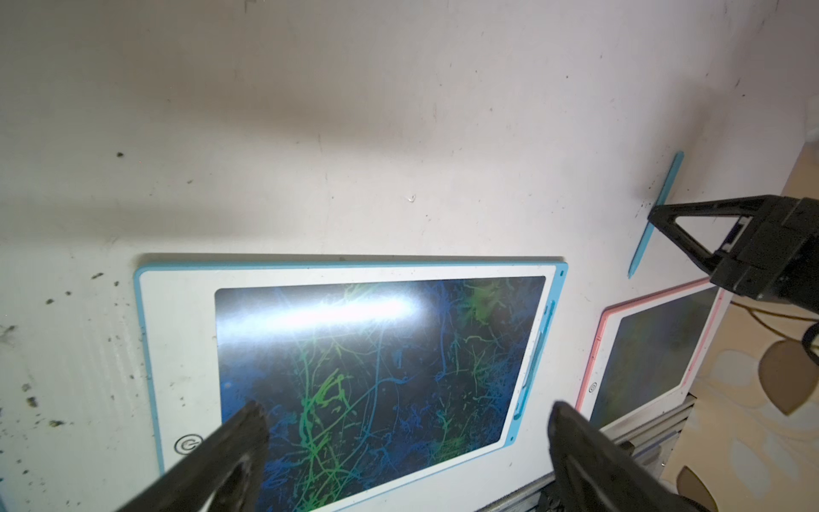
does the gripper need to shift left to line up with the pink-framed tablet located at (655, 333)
No
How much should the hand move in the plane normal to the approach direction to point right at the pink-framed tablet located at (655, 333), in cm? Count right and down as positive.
(32, 17)
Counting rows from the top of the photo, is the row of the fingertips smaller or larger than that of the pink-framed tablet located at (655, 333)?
Larger
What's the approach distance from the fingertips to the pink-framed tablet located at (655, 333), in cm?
23
